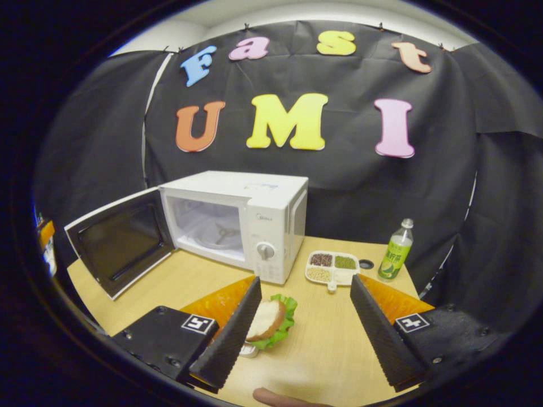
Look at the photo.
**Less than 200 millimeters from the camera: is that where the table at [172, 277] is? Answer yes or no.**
No

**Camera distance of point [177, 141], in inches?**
Approximately 34.5 inches

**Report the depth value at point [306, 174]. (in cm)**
Approximately 73.9 centimeters

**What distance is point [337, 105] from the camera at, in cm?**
Approximately 60.6 centimeters

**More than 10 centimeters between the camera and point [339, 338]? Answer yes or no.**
Yes

